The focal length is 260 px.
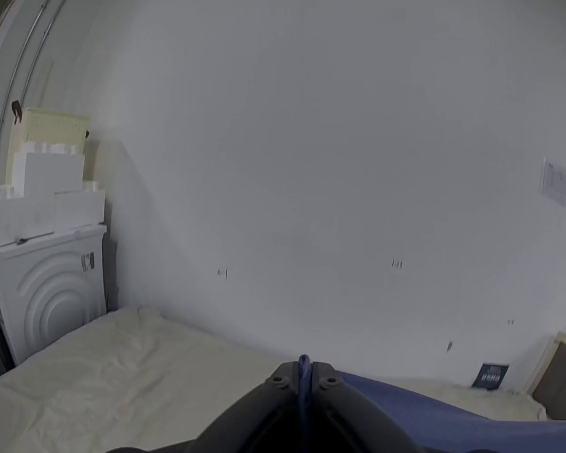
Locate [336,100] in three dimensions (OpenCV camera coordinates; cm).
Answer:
(18.4, -45.9, 83.9)

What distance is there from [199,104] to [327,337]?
107.7 cm

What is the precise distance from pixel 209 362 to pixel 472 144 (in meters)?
1.237

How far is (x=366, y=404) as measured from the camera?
0.067 metres

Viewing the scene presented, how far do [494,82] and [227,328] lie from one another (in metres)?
1.521

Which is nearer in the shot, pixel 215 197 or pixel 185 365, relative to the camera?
pixel 185 365

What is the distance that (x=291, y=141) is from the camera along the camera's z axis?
891 mm

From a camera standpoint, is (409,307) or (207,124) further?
(207,124)

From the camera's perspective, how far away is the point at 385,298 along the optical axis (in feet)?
2.812

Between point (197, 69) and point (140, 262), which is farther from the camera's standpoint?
point (140, 262)

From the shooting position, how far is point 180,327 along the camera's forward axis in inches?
37.70

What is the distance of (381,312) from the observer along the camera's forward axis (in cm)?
86.3

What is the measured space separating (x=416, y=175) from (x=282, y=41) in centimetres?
73.7

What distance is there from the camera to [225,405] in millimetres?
610

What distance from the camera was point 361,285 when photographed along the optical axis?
87.5cm

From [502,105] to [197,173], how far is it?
4.115 ft

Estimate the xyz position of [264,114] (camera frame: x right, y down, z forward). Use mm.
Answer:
(-76, -422, 904)

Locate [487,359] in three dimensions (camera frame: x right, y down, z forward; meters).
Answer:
(0.889, 0.562, 0.760)

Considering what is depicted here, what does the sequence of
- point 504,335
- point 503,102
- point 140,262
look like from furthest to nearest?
point 140,262 > point 504,335 > point 503,102

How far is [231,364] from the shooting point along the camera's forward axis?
812 mm

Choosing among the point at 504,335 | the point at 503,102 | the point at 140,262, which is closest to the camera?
the point at 503,102

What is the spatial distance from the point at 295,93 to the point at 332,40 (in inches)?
10.94

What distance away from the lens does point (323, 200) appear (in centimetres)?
88.4
